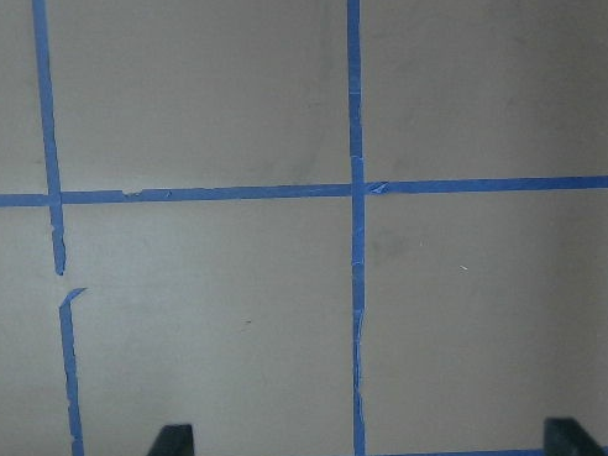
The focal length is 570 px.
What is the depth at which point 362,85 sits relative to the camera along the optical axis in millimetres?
451

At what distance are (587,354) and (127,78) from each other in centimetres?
44.2

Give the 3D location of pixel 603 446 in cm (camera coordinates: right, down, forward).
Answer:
(26.4, 19.3, 49.6)

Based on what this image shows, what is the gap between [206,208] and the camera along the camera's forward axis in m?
0.467

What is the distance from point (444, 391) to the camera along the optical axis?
1.605 ft

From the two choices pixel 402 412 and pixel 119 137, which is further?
pixel 402 412

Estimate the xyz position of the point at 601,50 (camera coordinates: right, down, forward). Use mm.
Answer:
(234, -140, 444)

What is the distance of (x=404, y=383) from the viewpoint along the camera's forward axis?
0.489m

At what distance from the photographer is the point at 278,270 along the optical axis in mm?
475

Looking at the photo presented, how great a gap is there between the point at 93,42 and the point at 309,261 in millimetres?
240

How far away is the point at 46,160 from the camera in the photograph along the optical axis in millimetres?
462

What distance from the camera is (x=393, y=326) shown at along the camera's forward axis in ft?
1.579

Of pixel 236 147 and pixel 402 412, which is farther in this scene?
pixel 402 412

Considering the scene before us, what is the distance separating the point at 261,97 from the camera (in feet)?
1.486

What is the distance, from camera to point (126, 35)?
44.7 cm

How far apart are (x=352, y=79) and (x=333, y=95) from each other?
0.020 meters

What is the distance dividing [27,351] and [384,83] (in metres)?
0.368

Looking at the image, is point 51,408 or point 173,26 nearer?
point 173,26

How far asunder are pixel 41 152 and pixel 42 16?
104 mm

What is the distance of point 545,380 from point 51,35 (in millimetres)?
491

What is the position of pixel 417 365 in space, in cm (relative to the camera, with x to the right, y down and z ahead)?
(9.6, 11.7, 48.6)
